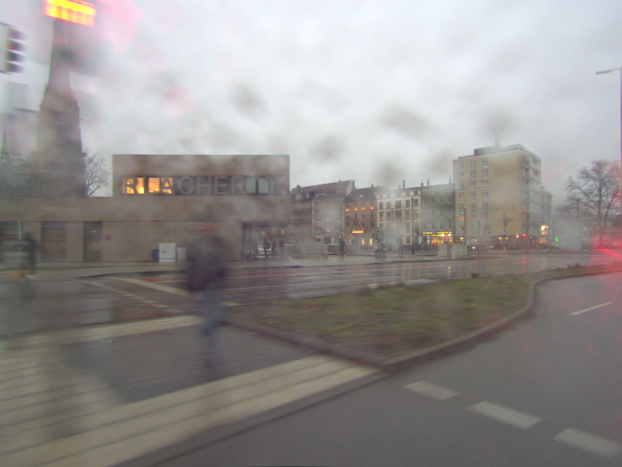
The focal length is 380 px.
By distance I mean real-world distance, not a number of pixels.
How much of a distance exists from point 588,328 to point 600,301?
12.7 feet

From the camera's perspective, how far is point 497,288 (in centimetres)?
1112

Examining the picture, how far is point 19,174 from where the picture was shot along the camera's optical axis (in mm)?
5195

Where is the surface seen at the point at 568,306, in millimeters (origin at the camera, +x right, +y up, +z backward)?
(5785, -1586, -8928)

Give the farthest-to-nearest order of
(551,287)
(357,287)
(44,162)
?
(551,287) → (357,287) → (44,162)

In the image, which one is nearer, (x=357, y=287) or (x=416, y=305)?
(x=416, y=305)

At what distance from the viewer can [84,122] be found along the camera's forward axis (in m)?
2.88

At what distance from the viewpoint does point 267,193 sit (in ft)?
92.2

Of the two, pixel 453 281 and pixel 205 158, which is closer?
pixel 453 281

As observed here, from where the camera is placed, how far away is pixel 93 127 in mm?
2850

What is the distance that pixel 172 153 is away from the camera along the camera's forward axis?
2749cm

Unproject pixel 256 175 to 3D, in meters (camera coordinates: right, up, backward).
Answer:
(-4.07, 4.13, -28.26)

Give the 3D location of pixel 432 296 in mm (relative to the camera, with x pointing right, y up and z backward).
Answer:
(2896, -1463, -9340)

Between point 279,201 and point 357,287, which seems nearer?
point 357,287

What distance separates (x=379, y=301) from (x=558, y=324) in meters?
3.30

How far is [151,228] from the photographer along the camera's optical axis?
27.3 meters

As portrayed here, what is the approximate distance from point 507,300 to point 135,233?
25.0 m

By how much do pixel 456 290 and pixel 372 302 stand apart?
3.28 m

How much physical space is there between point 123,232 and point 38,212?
617 cm

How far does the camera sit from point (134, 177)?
27.2 metres

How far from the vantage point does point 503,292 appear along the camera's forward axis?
10416mm

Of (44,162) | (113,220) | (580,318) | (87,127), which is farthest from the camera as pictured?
(113,220)

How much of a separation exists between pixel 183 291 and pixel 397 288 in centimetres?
693
